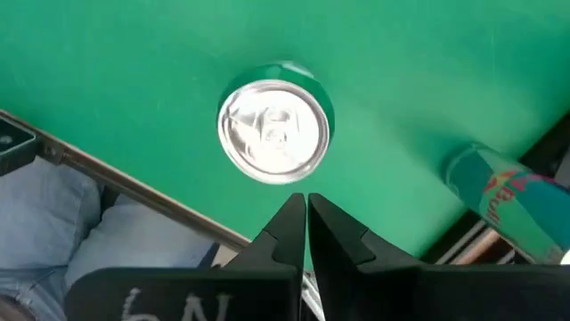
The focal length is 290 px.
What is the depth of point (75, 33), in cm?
24.5
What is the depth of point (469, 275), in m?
0.035
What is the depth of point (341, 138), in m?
0.276
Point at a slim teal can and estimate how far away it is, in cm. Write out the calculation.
Position in the image: (503, 193)
Opposite edges: (490, 225), (536, 174)
Apparent size = √((536 − 490)² + (225 − 174)²) = 69 px
True size ≈ 4.7 cm
Depth = focal length × true size ÷ apparent size = 290 × 4.7 ÷ 69 = 19.8 cm
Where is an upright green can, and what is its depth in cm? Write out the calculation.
Position in the image: (273, 132)
Opposite edges: (260, 67), (292, 181)
Apparent size = √((292 − 260)² + (181 − 67)²) = 118 px
True size ≈ 6.3 cm
Depth = focal length × true size ÷ apparent size = 290 × 6.3 ÷ 118 = 15.5 cm
